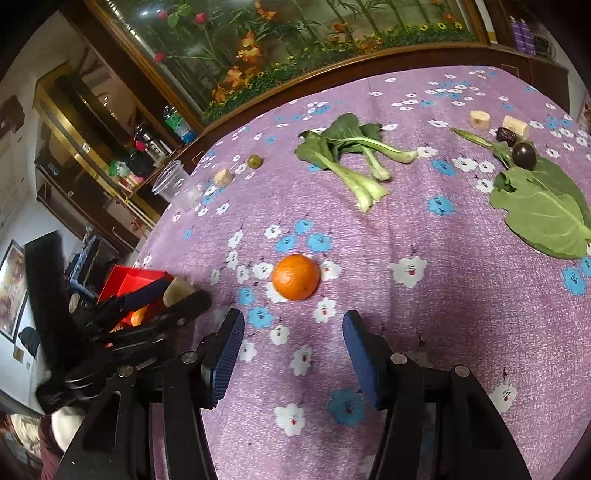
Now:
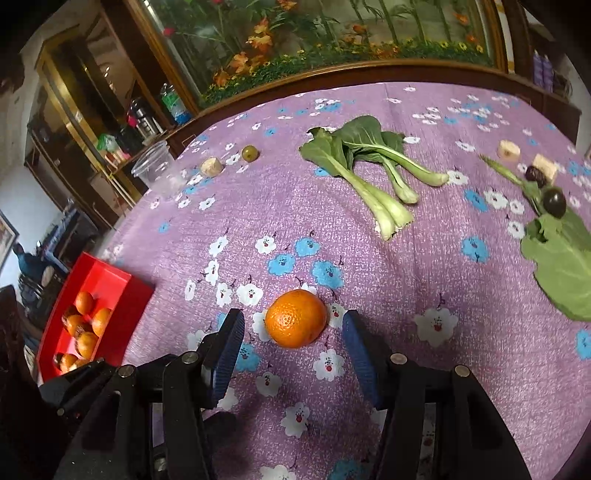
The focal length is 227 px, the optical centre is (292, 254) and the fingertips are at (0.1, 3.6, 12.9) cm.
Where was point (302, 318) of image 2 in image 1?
[300, 273]
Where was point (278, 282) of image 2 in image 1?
[284, 257]
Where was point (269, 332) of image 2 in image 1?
[278, 290]
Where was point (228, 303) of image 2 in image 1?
[247, 279]
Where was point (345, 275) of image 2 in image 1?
[334, 241]
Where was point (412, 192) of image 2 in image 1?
[386, 171]
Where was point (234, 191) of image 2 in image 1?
[245, 195]
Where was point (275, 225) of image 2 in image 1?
[279, 215]
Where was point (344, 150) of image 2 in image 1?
[330, 147]
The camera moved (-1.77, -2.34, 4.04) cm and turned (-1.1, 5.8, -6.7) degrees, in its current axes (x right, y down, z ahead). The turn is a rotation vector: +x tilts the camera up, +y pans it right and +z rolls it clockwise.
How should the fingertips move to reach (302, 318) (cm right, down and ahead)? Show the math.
Same point in image 1: (300, 273)
Lens distortion: small
With the camera's turn undone = (300, 273) rotated by (1.1, -5.8, 6.7) degrees = (275, 268)
Parallax in y = 268 − 318 = -50 px
Pixels from centre = 268 − 254 = 14 px
Depth = (focal length × move down − pixels from centre × move ahead) / parallax = (227 × (-2.34) − 14 × 4.04) / (-50) = (-531.18 − 56.56) / (-50) = -587.74 / (-50) = 11.8 cm
Right of the camera = (x − centre x) × depth / focal length = (302 − 292) × 11.8 / 227 = 0.5 cm
Down from the camera = (y − centre y) × depth / focal length = (318 − 254) × 11.8 / 227 = 3.3 cm
From the fingertips = (right, down, depth) − fingertips = (0.5, 3.3, 11.8) − (0.1, 3.6, 12.9) = (0.4, -0.3, -1.1) cm
Between the fingers? yes
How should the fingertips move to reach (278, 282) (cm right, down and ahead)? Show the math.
Same point in image 1: (284, 257)
Lens distortion: small
With the camera's turn undone = (284, 257) rotated by (1.1, -5.8, 6.7) degrees = (261, 250)
Parallax in y = 250 − 282 = -32 px
Pixels from centre = 250 − 254 = -4 px
Depth = (focal length × move down − pixels from centre × move ahead) / parallax = (227 × (-2.34) − (-4) × 4.04) / (-32) = (-531.18 − (-16.16)) / (-32) = -515.02 / (-32) = 16.1 cm
Right of the camera = (x − centre x) × depth / focal length = (278 − 292) × 16.1 / 227 = -1.0 cm
Down from the camera = (y − centre y) × depth / focal length = (282 − 254) × 16.1 / 227 = 2.0 cm
From the fingertips = (right, down, depth) − fingertips = (-1.0, 2.0, 16.1) − (0.1, 3.6, 12.9) = (-1.1, -1.6, 3.2) cm
Between the fingers? no
